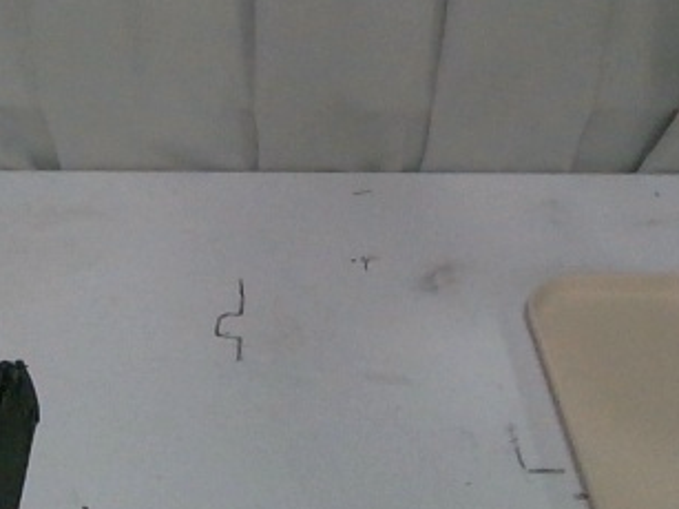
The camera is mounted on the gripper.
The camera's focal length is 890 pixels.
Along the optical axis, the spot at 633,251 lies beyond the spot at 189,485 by 17 centimeters.
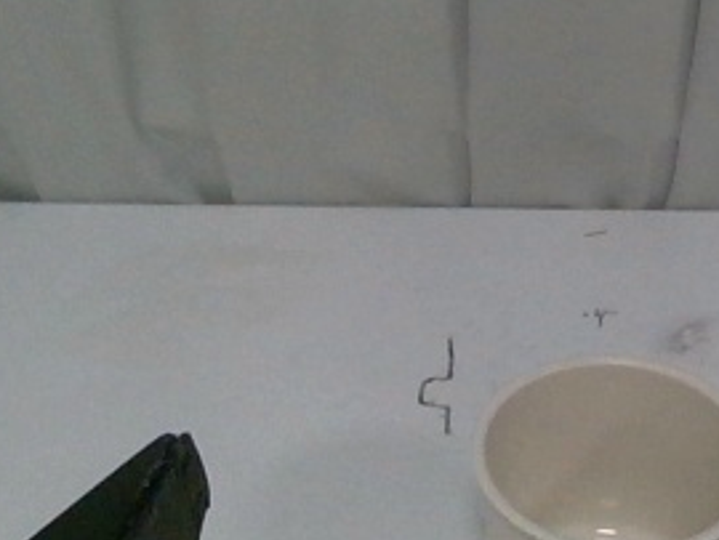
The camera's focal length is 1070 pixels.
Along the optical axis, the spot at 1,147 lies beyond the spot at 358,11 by 10 centimeters.
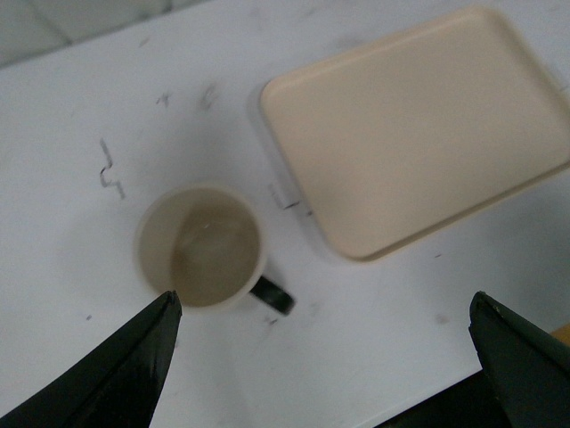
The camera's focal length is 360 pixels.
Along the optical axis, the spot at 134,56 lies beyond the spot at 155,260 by 13 centimeters.
